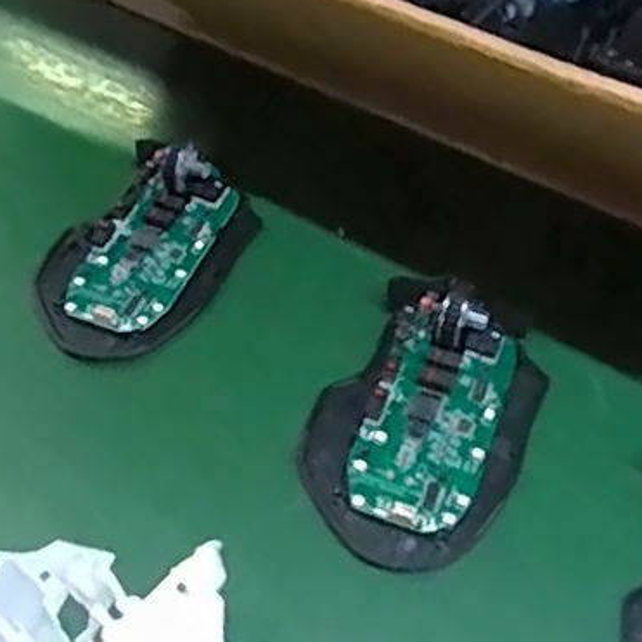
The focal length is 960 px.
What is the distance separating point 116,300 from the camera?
389 mm

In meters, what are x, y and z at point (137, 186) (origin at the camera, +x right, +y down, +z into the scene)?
(-0.082, -0.060, 0.423)

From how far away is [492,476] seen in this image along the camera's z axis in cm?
34.0

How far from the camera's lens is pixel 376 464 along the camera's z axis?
342 mm

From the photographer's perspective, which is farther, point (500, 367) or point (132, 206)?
point (132, 206)

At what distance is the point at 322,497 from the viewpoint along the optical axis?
0.34 metres

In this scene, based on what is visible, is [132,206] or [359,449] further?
[132,206]

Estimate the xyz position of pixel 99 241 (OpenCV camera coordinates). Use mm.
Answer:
(-95, -34, 406)

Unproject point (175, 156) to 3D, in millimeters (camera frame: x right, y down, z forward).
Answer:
(-63, -71, 410)

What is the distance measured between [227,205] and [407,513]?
164mm

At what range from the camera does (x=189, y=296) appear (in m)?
0.39

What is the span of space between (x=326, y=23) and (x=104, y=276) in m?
0.14

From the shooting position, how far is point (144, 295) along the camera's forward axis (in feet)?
1.28

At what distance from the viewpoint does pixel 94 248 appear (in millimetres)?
404

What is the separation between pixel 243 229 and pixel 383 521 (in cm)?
14.8

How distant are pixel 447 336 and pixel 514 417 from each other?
0.126 feet

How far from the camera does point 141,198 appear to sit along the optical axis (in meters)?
0.42

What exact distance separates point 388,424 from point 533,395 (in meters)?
0.06

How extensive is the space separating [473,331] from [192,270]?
0.12 meters

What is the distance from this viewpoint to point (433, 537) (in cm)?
32.9
